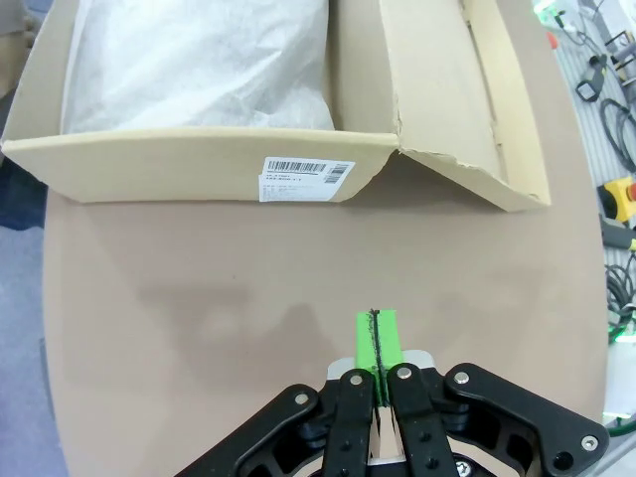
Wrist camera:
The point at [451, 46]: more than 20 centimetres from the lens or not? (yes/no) yes
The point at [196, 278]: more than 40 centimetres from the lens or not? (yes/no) no
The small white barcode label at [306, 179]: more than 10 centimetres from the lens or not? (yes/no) yes
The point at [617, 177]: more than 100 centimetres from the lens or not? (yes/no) no
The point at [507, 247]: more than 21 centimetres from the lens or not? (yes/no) yes
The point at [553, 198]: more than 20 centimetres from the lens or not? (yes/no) yes
